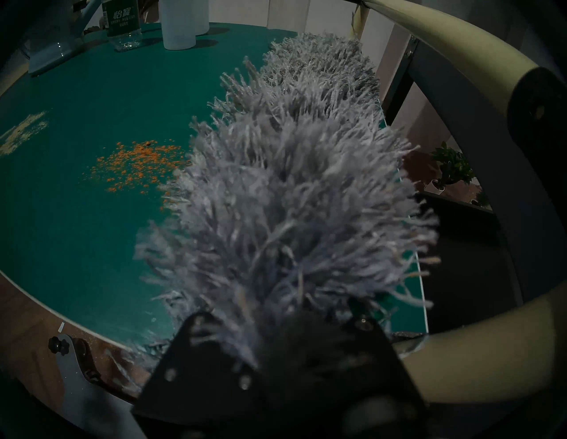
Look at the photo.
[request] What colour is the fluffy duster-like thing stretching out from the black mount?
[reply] It is grey.
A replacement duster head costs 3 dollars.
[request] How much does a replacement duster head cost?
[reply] It costs 3 dollars.
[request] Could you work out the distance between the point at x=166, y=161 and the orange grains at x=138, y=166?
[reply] 2.0 centimetres.
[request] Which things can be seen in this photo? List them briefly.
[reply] Fluffy grey duster, green tabletop, orange bits, pale crumbs, bottle, cups, plant, pale curved bars
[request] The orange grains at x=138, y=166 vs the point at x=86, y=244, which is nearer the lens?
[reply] The point at x=86, y=244.
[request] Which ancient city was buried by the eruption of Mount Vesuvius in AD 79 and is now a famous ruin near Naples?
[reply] The city was Pompeii.
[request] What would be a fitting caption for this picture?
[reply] A fluffy grey duster reaches over a green table scattered with crumbs.
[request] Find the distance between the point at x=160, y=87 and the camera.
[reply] 21.8 centimetres.
